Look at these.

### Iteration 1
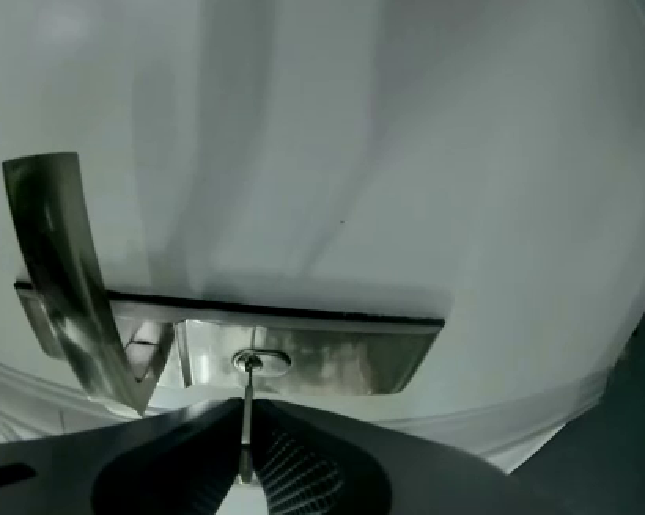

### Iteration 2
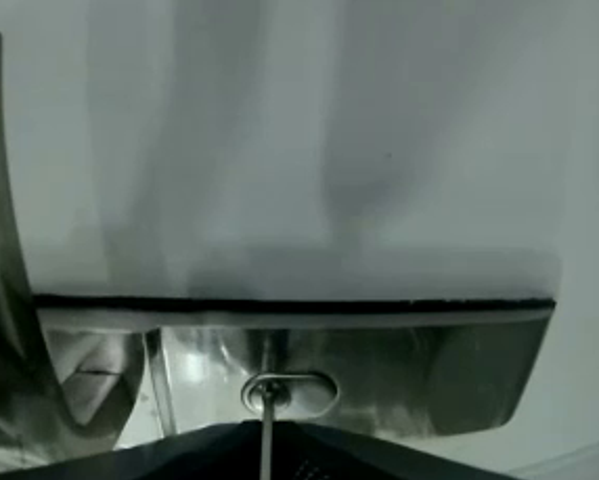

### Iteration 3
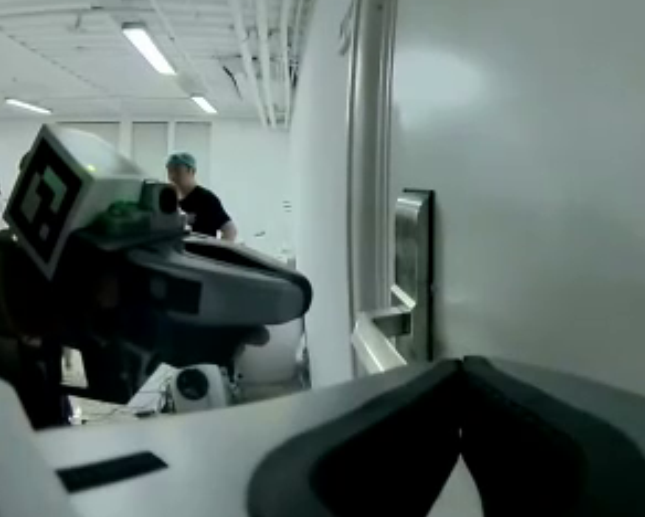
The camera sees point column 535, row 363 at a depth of 15.9 cm.
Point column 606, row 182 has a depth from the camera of 9.9 cm.
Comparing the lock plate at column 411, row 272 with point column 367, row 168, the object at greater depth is point column 367, row 168.
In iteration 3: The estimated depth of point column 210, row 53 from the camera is 351.6 cm.
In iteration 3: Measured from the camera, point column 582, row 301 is 12.1 cm away.
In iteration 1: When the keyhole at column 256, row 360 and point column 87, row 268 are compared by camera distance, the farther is the keyhole at column 256, row 360.
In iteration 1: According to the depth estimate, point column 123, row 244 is 10.5 cm from the camera.
